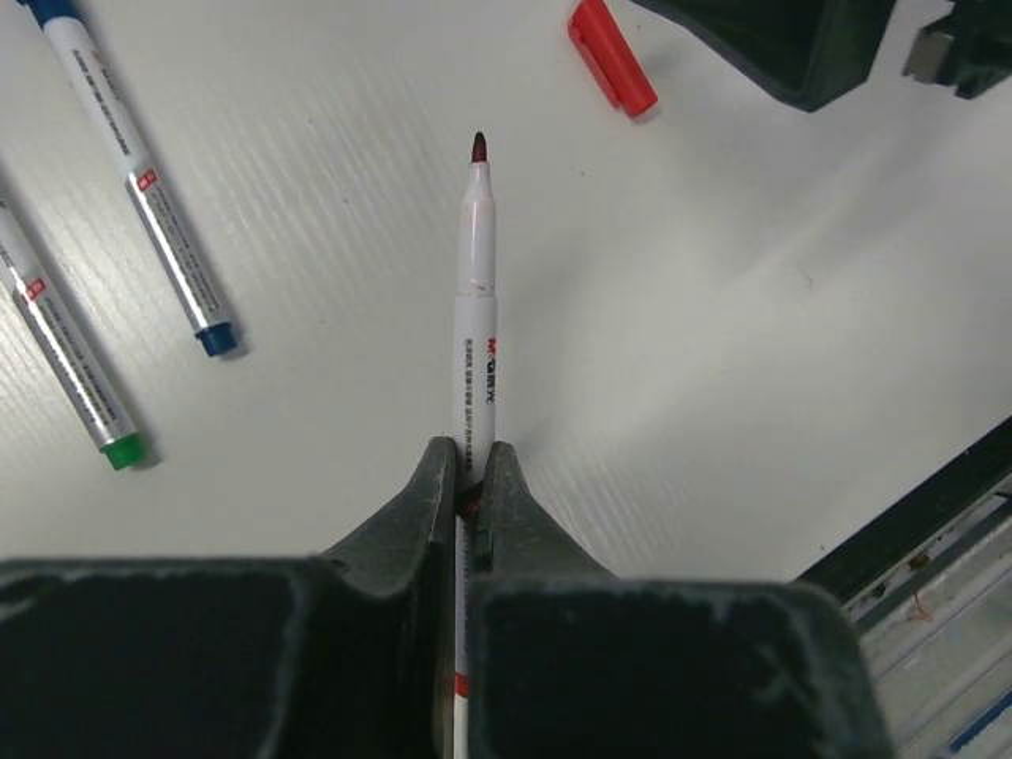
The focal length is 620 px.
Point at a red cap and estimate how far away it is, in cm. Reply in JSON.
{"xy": [595, 32], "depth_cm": 20.2}
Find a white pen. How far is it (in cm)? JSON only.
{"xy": [476, 269], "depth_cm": 13.9}
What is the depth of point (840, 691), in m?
0.03
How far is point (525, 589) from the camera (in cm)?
3.3
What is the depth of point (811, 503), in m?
0.23
